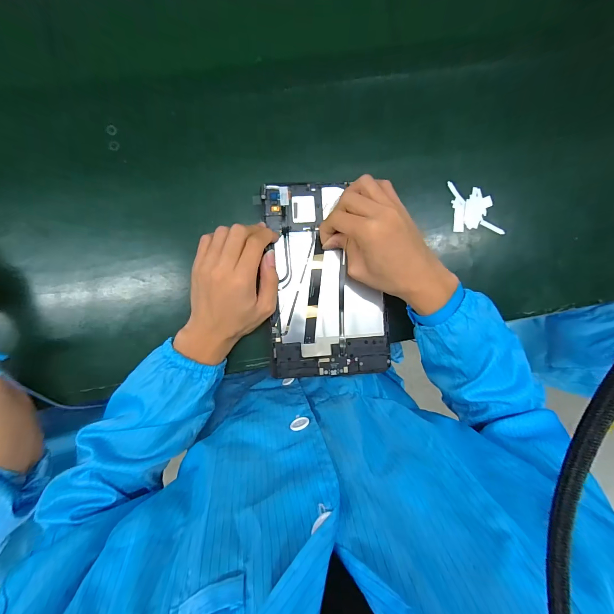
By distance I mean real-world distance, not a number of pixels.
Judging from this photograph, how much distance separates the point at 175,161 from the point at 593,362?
832 millimetres

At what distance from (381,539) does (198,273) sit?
282 millimetres

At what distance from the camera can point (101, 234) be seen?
37.4cm

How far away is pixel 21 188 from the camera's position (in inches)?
14.16

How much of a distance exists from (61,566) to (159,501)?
75 mm

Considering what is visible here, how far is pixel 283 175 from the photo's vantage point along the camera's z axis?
1.323 ft

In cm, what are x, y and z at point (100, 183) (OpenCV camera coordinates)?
(-25.9, -15.4, 37.0)

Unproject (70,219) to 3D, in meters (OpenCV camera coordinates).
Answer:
(-0.297, -0.110, 0.371)

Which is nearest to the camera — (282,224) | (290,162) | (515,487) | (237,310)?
(515,487)

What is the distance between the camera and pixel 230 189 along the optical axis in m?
0.387

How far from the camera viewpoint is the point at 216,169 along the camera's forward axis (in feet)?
1.247

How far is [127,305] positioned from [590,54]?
29.82 inches

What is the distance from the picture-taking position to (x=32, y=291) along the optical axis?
0.384 metres

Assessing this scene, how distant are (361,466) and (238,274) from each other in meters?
0.213

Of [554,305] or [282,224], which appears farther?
[554,305]

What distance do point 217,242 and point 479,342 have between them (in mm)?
309

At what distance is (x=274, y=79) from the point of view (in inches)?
14.97

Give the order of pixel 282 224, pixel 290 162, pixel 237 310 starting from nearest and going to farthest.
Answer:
1. pixel 237 310
2. pixel 282 224
3. pixel 290 162

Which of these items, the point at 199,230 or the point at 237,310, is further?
the point at 199,230

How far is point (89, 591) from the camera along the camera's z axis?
188 mm

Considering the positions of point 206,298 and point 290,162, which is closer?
point 206,298

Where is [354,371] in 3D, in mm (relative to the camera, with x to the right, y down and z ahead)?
(62, 83, 381)

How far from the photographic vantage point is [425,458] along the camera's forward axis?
256 mm
